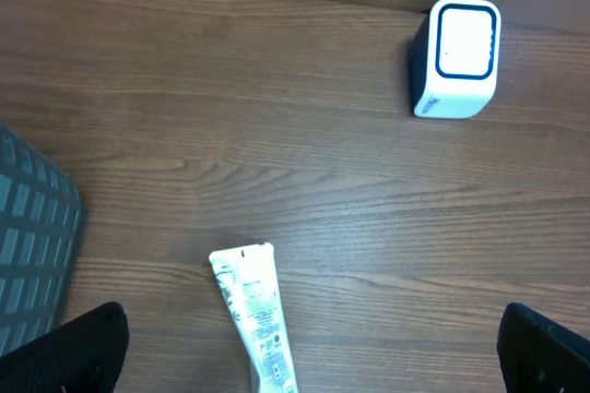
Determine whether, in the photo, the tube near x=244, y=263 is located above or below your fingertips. above
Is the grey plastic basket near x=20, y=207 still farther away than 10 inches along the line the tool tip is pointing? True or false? false
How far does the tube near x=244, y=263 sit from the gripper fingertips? 11.9 inches
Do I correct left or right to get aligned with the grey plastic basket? left
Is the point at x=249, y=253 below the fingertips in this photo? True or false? false
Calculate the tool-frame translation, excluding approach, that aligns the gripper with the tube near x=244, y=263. 2.7 inches left, then 6.4 inches down
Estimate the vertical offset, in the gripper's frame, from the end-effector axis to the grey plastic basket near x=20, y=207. 2.1 inches down
